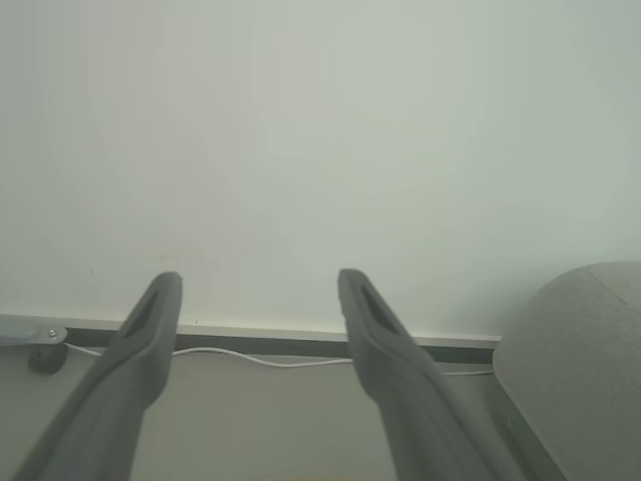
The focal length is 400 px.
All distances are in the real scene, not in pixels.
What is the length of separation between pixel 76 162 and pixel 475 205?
59.8cm

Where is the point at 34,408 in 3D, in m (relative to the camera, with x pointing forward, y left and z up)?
(0.547, 0.433, -0.259)

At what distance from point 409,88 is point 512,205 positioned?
0.894 ft

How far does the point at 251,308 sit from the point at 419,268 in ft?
0.988

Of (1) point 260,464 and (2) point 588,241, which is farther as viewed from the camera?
(2) point 588,241

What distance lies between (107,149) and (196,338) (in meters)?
0.378

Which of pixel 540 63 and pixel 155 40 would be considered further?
pixel 540 63

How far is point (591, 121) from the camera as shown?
0.603 metres

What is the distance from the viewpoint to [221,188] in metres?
0.559

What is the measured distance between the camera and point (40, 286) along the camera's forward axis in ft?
1.951

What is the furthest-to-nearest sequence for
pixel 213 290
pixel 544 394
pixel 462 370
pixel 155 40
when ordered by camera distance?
pixel 462 370 > pixel 213 290 > pixel 544 394 > pixel 155 40

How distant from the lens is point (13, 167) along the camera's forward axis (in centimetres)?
48.1

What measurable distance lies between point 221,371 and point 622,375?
56.2cm

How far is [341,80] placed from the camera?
506 mm

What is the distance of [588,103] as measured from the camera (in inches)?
23.06

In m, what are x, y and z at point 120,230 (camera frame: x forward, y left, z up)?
(0.568, 0.305, 0.014)

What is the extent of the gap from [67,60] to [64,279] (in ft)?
1.149

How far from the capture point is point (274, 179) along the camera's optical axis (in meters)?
0.568

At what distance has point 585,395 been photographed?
0.528m

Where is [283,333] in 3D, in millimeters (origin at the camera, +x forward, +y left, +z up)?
(739, 71, -174)

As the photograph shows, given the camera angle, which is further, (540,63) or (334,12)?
(540,63)

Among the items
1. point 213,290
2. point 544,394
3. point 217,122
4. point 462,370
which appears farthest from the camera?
point 462,370

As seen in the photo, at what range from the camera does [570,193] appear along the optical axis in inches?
26.45
